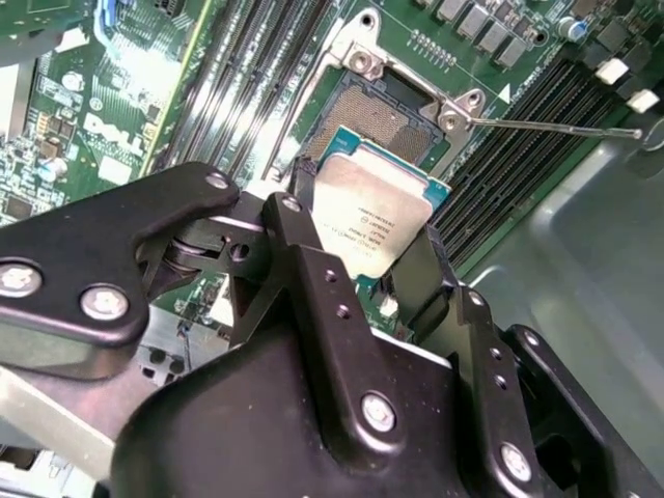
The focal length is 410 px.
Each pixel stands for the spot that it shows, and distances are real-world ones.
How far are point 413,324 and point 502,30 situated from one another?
0.116 meters

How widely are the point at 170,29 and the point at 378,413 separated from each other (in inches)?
6.44

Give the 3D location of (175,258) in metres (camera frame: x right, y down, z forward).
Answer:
(-0.038, 0.003, 0.100)

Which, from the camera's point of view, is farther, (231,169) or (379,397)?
(231,169)

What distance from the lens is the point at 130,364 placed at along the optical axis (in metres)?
0.064

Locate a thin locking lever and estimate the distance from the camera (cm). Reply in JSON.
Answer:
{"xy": [560, 129], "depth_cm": 13.2}

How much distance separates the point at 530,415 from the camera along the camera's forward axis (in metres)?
0.104

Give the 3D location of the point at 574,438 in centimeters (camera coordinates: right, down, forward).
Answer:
(5.5, 4.4, 9.2)

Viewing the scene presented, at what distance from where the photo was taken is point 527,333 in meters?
0.117

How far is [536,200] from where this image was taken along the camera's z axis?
0.202 metres

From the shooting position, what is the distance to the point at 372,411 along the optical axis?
62mm

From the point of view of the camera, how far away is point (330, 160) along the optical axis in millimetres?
136

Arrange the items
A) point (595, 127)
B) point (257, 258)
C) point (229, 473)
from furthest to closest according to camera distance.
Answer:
point (595, 127) → point (257, 258) → point (229, 473)

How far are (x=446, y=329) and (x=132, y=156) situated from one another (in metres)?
0.160

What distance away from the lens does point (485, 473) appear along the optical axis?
2.54 inches

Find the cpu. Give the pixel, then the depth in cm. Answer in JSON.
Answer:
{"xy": [368, 208], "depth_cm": 14.4}

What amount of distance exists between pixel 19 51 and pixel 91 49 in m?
0.041

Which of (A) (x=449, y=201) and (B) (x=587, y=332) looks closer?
(B) (x=587, y=332)

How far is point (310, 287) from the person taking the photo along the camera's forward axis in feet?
0.261
